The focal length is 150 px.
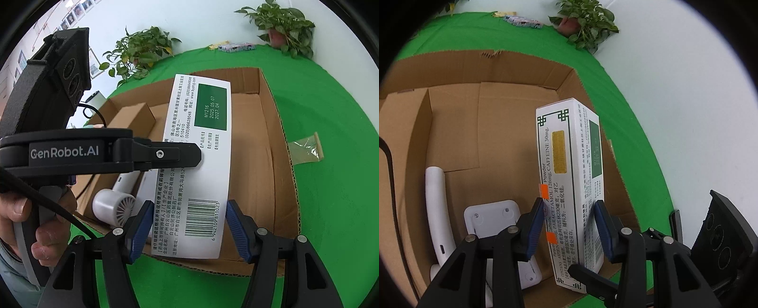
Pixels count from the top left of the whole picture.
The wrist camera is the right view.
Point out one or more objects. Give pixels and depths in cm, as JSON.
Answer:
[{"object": "white medicine box", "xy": [568, 180], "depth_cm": 10.2}, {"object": "open cardboard box", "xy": [511, 71], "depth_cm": 23.6}]

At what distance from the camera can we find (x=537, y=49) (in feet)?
1.321

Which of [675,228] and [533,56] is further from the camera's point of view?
[675,228]

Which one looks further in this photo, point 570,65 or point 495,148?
point 570,65

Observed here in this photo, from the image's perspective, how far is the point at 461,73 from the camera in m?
0.178

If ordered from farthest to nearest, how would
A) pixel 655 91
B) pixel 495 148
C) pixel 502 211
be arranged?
1. pixel 655 91
2. pixel 495 148
3. pixel 502 211

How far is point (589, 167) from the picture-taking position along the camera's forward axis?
11.3 centimetres

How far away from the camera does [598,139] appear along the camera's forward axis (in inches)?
5.24

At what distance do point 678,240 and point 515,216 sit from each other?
607 mm

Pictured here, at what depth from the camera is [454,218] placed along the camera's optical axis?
0.430 ft

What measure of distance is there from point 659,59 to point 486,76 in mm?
690

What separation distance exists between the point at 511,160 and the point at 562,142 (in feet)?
0.433

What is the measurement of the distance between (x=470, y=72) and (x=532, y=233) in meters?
0.293

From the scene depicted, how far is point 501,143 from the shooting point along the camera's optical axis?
20.5cm

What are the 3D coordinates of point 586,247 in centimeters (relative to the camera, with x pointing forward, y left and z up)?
(10.3, -1.4, -6.7)

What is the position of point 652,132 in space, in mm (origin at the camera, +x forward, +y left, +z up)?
(560, -368, 141)

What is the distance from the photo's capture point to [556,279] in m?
0.117

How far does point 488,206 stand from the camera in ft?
0.446
